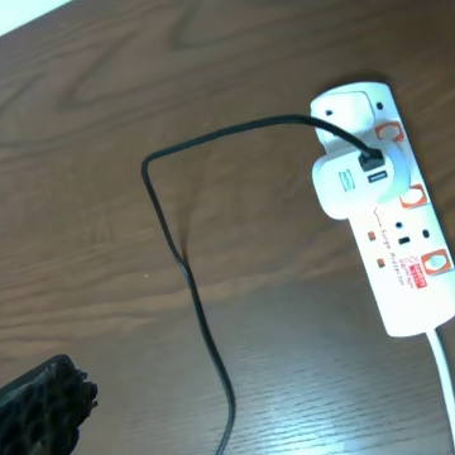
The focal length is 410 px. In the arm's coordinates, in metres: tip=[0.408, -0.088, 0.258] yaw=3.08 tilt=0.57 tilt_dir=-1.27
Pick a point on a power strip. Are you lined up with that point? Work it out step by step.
Power strip: at (408, 253)
Going straight down, the gripper lands at: (341, 298)
Gap right in the image ≈ 0.054 m
Gap up in the image ≈ 0.037 m
Image right, in the arm's axes = (cos(yaw), sin(yaw)) = (cos(3.08), sin(3.08)) = (-0.998, 0.062)
Image up, in the arm's axes = (-sin(yaw), cos(yaw)) = (-0.062, -0.998)
Move = gap right * image right + gap up * image up = 0.054 * (-0.998, 0.062) + 0.037 * (-0.062, -0.998) = (-0.056, -0.034) m
Goal = tip + move = (0.408, -0.088) + (-0.056, -0.034) = (0.352, -0.122) m
Distance to move = sqrt((-0.056)^2 + (-0.034)^2) = 0.066 m
Lined up (within 0.02 m)? 0.066 >= 0.02, so no
